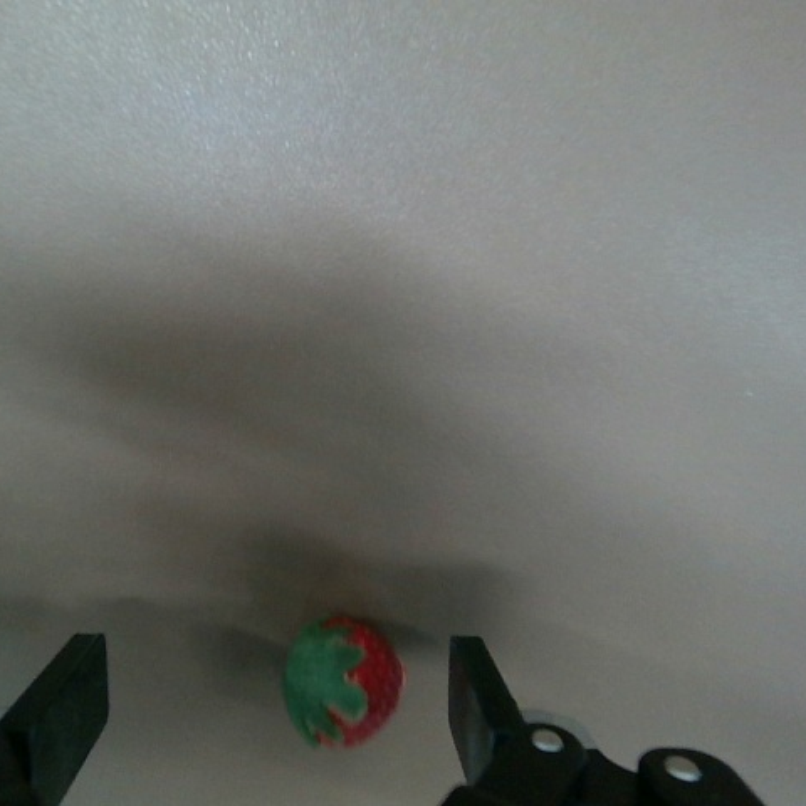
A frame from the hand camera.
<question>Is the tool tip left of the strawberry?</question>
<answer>yes</answer>
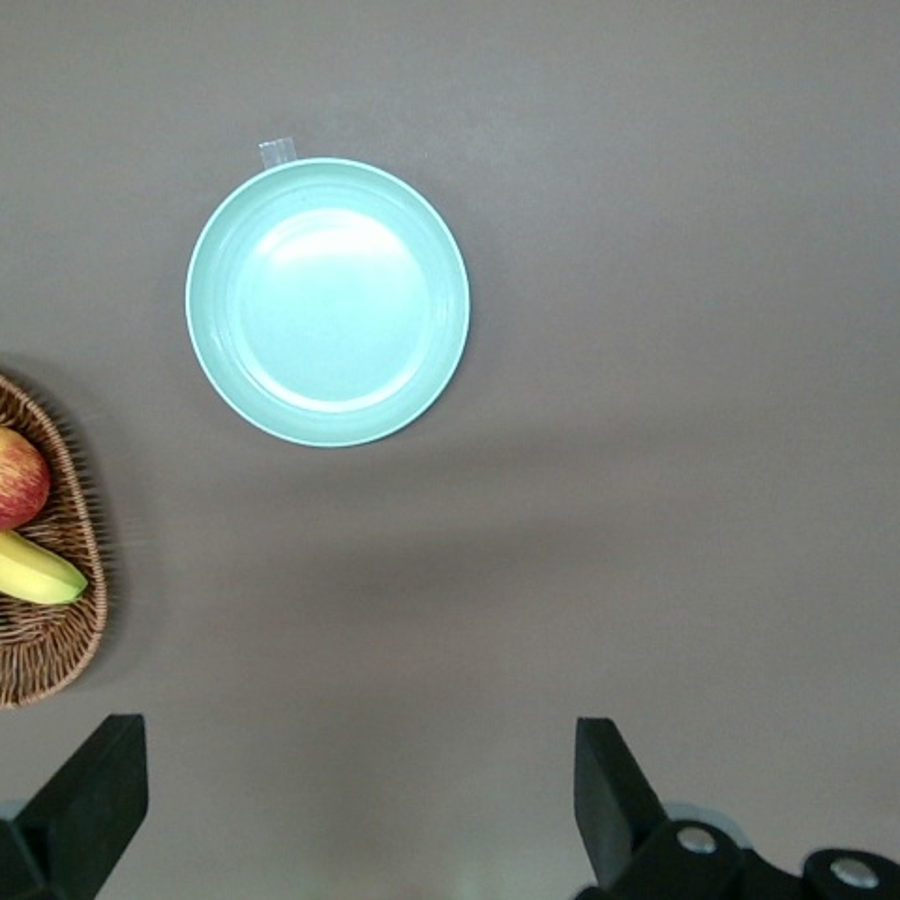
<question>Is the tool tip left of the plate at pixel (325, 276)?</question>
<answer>no</answer>
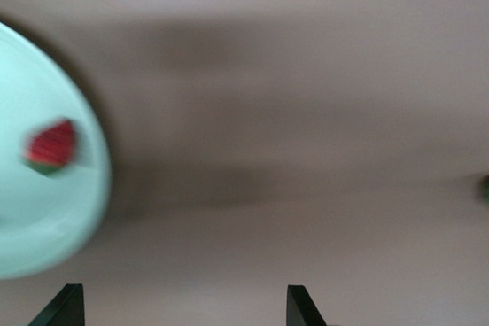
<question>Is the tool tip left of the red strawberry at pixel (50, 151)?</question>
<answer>no</answer>
